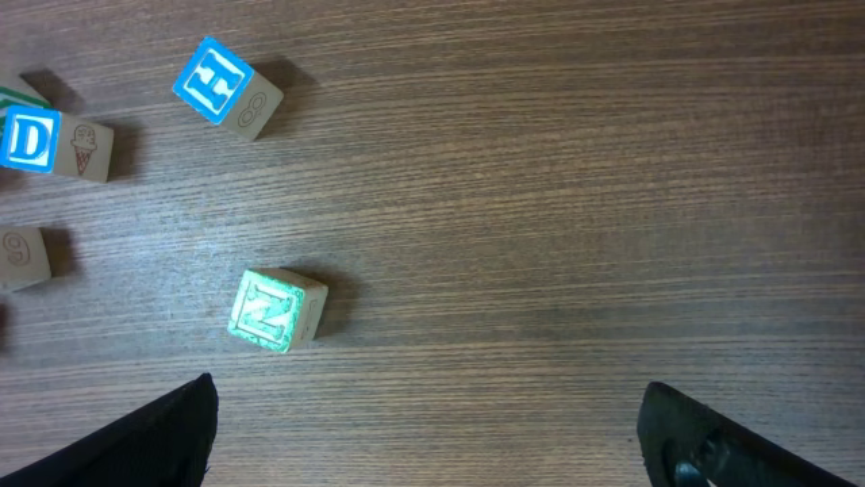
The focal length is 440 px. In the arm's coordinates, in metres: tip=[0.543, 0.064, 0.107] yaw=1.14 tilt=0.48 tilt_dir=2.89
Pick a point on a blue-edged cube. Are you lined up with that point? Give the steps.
Blue-edged cube: at (220, 85)
Spot straight below the gripper: (451, 327)
Error right in the picture: about -0.100 m
Error up in the picture: about 0.107 m
Picture right, in the arm's axes = (cos(yaw), sin(yaw)) = (cos(1.14), sin(1.14)) = (0.418, 0.909)
Picture up, in the arm's axes = (-sin(yaw), cos(yaw)) = (-0.909, 0.418)
Move = error right * picture right + error up * picture up = -0.100 * (0.418, 0.909) + 0.107 * (-0.909, 0.418) = (-0.139, -0.046) m
Goal = tip + move = (0.543, 0.064) + (-0.139, -0.046) = (0.404, 0.018) m
Length of the move = sqrt((-0.139)^2 + (-0.046)^2) = 0.146 m
Lined up (within 0.02 m)? 0.146 >= 0.02, so no
